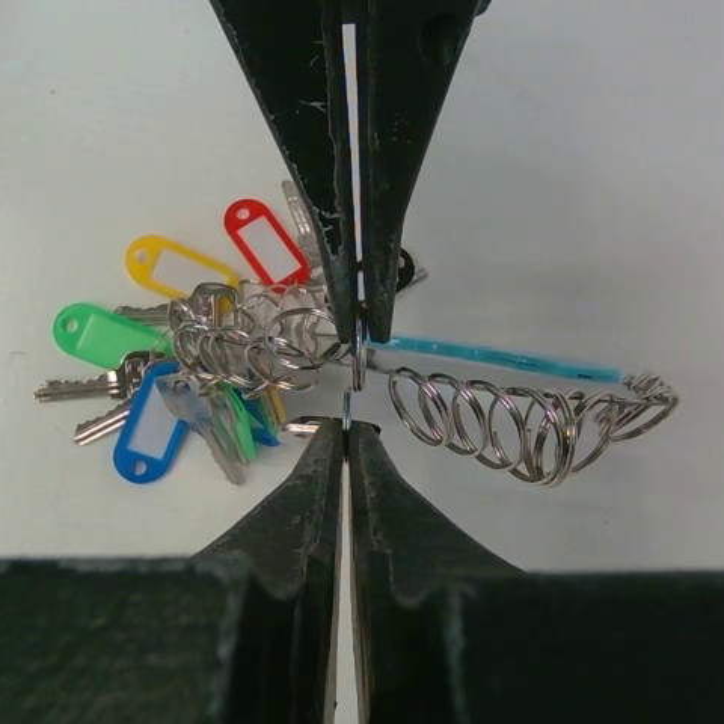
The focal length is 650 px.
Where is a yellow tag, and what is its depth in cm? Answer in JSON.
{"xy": [166, 264], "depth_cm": 27.7}
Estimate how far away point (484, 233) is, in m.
0.33
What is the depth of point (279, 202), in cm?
29.8
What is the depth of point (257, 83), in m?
0.11
